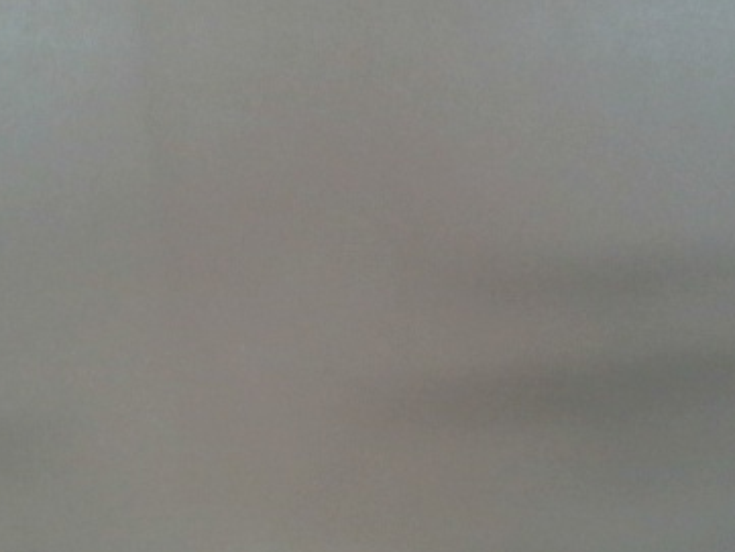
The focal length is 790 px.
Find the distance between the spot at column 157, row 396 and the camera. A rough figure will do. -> ~0.54 metres
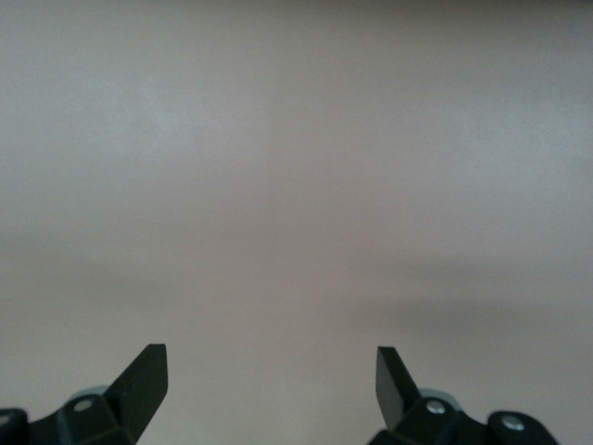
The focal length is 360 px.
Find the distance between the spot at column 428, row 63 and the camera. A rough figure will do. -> ~0.53 metres
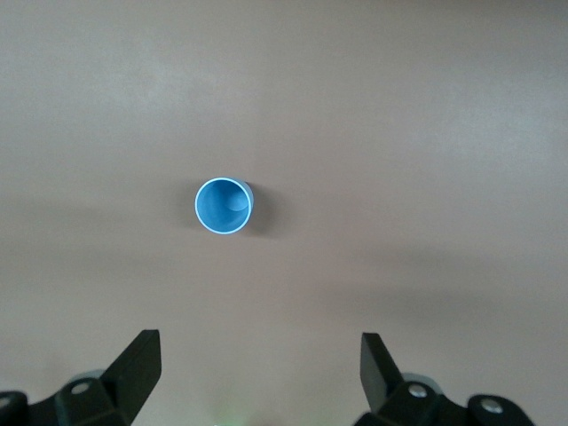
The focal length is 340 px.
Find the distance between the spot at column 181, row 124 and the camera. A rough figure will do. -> ~0.56 metres
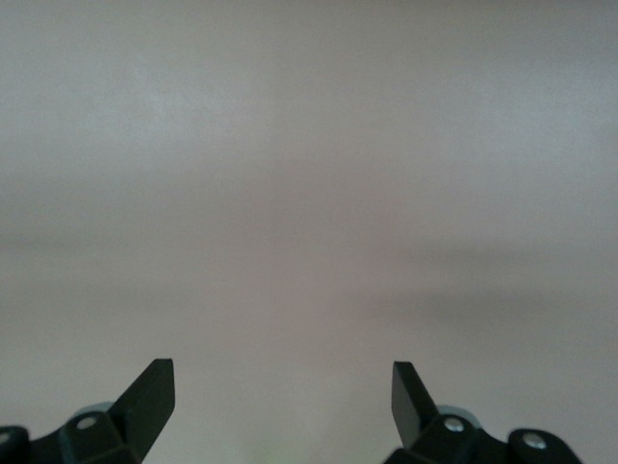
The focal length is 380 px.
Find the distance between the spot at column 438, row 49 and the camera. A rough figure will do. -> ~0.51 metres
